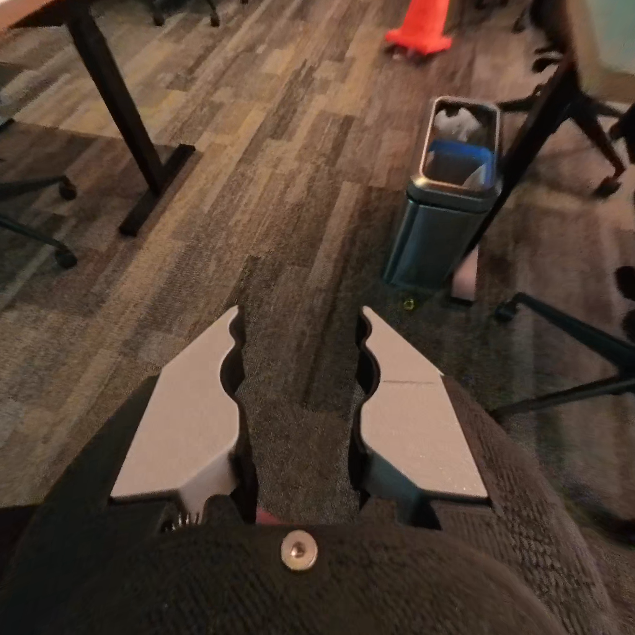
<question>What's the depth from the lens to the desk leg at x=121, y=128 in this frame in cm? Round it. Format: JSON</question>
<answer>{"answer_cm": 110}</answer>
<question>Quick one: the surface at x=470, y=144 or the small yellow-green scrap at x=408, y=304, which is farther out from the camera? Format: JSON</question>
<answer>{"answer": "small yellow-green scrap at x=408, y=304"}</answer>
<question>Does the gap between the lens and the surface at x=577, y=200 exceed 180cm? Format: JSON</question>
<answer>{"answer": false}</answer>
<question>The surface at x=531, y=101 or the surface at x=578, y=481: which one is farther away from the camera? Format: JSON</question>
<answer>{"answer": "surface at x=531, y=101"}</answer>
